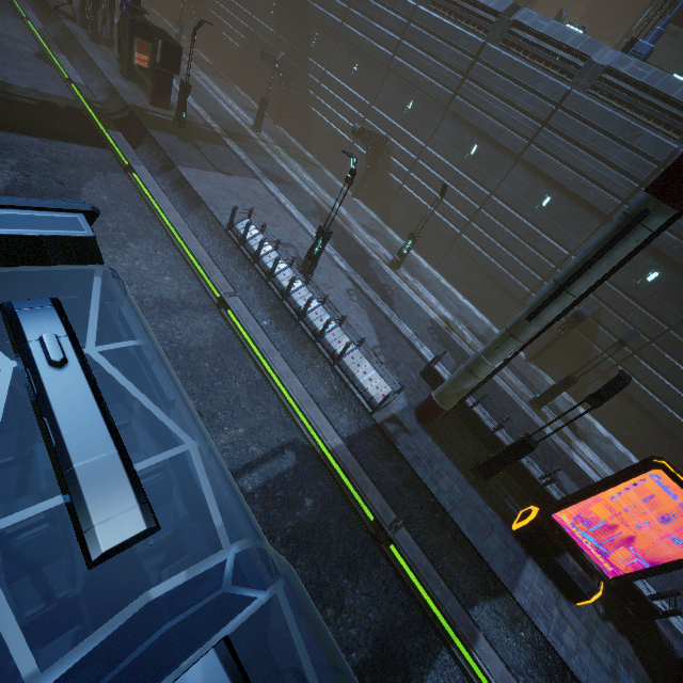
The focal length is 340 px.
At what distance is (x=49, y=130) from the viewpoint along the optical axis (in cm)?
1677

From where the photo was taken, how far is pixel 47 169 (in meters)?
14.8

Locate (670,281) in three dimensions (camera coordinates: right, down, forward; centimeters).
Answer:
(1630, -299, 1691)

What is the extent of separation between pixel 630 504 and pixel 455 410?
972cm

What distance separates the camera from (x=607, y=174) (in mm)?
17531

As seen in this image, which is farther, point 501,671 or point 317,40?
point 317,40

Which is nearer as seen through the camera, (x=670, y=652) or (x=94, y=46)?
(x=670, y=652)

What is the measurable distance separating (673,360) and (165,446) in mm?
22905

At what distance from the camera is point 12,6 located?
25.4 m

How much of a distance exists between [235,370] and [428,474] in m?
7.46

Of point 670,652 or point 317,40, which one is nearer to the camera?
point 670,652

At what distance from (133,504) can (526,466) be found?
13372 millimetres

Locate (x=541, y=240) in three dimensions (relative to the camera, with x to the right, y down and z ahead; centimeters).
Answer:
(1175, -592, 2005)

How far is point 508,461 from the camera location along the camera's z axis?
37.1ft

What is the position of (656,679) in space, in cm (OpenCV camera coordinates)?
(922, 988, 998)

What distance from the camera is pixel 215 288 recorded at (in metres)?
14.0

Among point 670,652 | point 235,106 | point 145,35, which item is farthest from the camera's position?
point 235,106

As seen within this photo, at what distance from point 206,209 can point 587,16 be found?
60660mm

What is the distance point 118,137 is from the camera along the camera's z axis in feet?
58.9

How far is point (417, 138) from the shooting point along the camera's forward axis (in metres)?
24.2

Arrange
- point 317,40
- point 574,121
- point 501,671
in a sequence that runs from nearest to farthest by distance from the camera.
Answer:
point 501,671
point 574,121
point 317,40

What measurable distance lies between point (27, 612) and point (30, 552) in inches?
23.6

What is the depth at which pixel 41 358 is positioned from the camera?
12.6 ft
